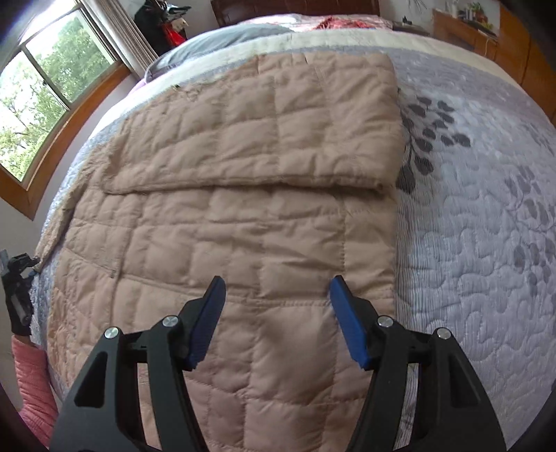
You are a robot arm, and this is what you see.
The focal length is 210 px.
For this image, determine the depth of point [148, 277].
143 mm
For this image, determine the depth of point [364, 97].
162 mm
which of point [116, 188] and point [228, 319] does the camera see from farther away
Point [116, 188]
